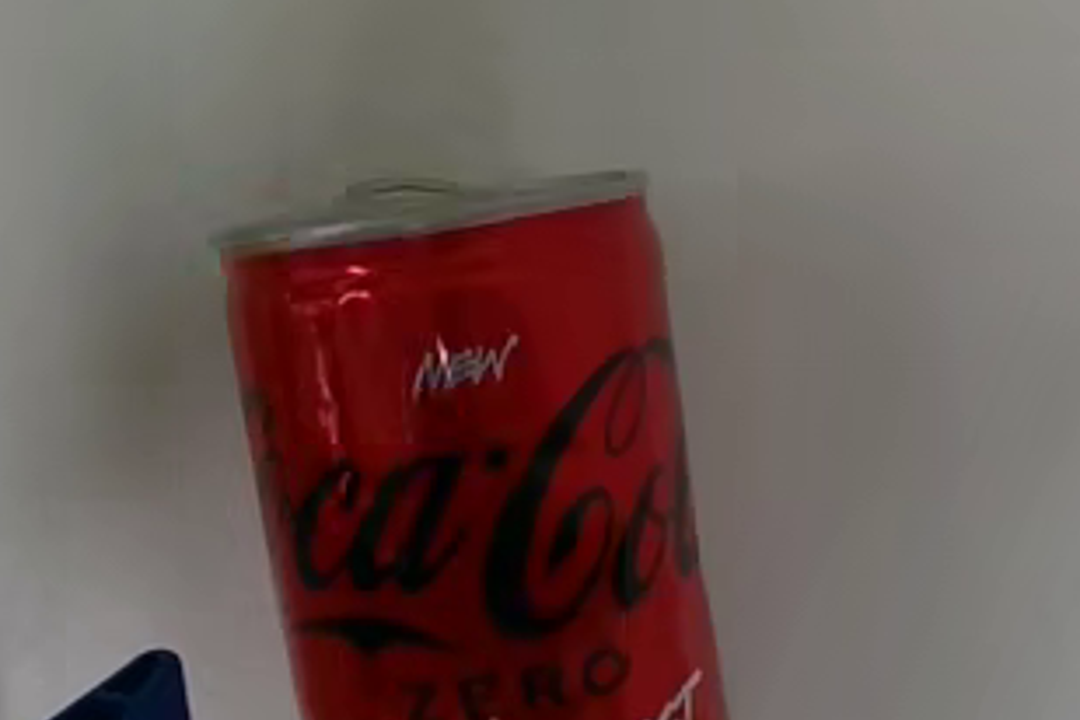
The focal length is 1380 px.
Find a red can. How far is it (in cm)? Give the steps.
Pixel: (498, 630)
Endpoints: (295, 666), (707, 606)
Size in the image = √((707 - 295)² + (666 - 606)²) = 416 px
Physical size ≈ 4.8 cm
Distance = focal length × physical size / size in the image = 1380 × 4.8 / 416 = 15.9 cm
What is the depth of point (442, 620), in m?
0.146
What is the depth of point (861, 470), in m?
0.215
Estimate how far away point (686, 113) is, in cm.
20.3
